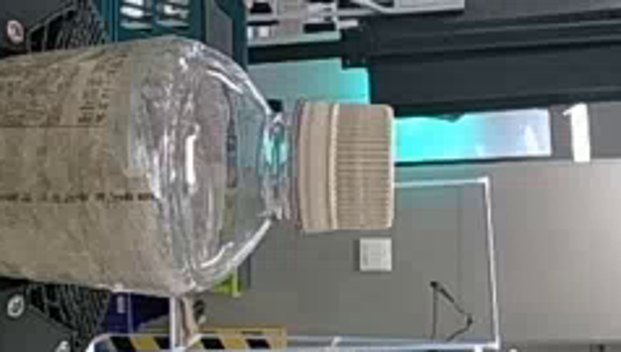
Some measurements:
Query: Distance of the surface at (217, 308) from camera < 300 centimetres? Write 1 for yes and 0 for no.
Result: 1
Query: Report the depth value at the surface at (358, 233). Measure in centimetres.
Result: 224.3 centimetres
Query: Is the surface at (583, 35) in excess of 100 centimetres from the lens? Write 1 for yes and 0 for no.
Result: 1
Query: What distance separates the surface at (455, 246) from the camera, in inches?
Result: 86.6 inches
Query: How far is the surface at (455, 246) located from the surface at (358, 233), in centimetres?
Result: 37.7 centimetres
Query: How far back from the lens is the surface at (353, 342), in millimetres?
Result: 2128 millimetres
